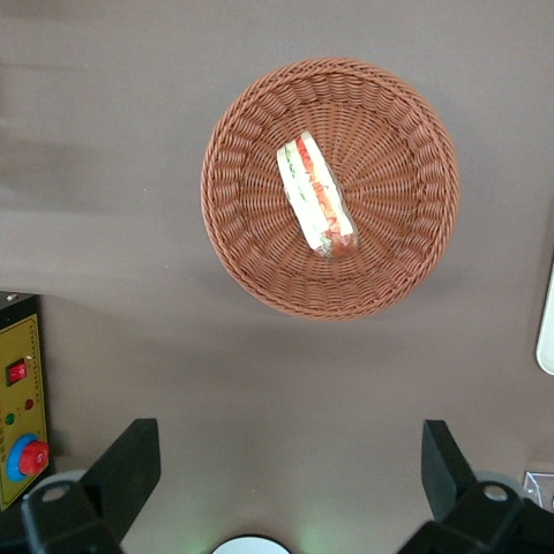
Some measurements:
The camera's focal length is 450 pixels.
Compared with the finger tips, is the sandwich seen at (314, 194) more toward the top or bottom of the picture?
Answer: Top
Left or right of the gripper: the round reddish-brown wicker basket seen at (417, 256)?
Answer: right
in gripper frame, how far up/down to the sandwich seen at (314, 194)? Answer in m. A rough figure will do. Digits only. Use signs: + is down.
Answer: -0.09
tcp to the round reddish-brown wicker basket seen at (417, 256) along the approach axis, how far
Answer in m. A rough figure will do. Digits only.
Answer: 0.38
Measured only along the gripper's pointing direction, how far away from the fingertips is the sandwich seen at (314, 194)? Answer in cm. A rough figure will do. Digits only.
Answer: 32
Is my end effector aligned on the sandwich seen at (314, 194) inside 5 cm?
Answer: No
